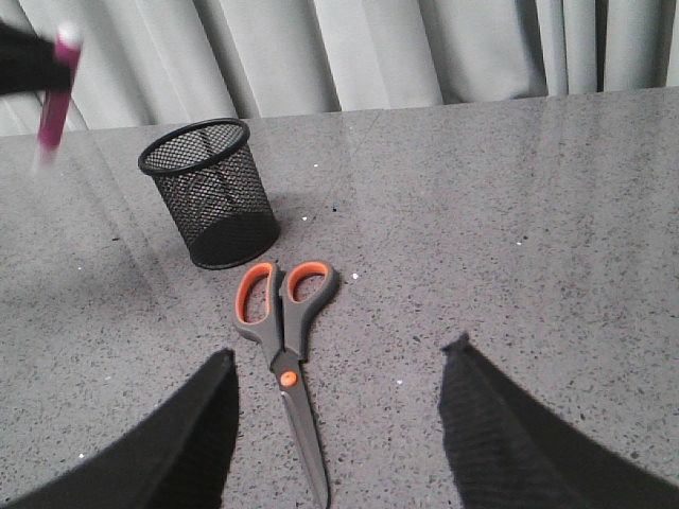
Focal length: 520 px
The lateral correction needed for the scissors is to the left.
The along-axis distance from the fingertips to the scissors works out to 20.5 cm.
